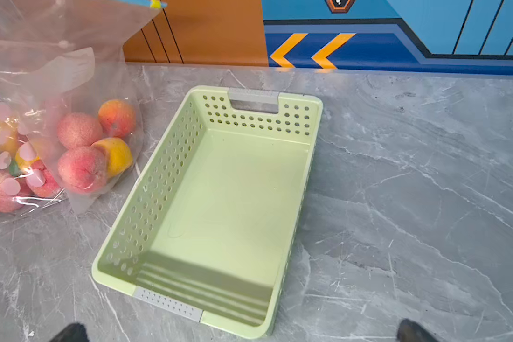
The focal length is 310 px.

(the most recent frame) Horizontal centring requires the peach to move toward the right.
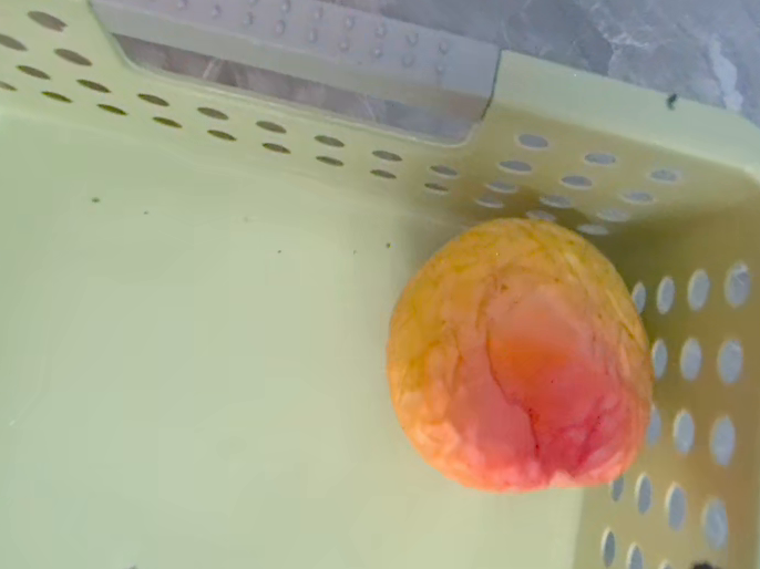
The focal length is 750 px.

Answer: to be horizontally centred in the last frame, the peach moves left.
